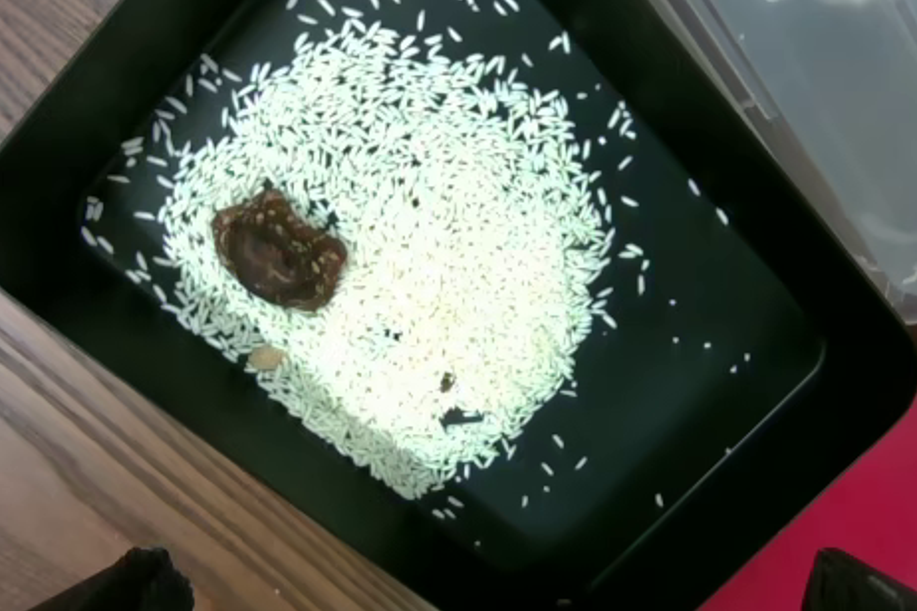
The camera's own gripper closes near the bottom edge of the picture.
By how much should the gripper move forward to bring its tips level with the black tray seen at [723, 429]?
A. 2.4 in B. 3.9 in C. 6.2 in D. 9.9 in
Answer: C
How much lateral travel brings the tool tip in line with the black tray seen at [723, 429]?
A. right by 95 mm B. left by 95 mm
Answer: A
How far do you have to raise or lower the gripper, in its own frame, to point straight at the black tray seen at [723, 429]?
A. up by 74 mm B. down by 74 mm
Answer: B
